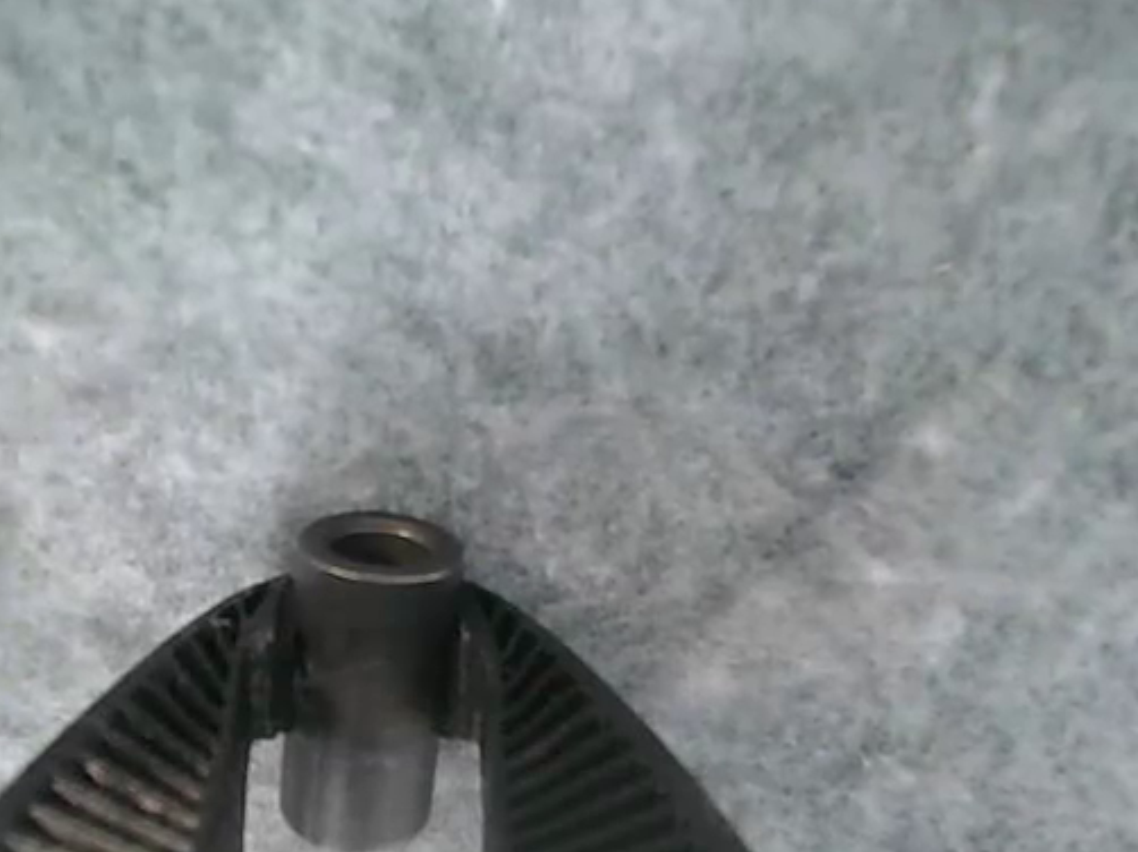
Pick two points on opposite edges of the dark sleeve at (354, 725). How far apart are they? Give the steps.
Actual size ~ 3.8 cm
Endpoints: (336, 847), (387, 516)
Apparent size = sqrt((387 - 336)**2 + (847 - 516)**2) = 335 px
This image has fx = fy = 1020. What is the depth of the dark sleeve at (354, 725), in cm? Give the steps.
Distance from the camera = focal length * actual size / apparent size = 1020 * 3.8 / 335 = 11.6 cm
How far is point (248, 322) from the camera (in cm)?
11.1
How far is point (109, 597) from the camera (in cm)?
12.1
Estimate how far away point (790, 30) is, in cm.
10.1
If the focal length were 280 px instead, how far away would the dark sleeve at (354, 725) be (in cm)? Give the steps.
Distance from the camera = focal length * actual size / apparent size = 280 * 3.8 / 335 = 3.2 cm
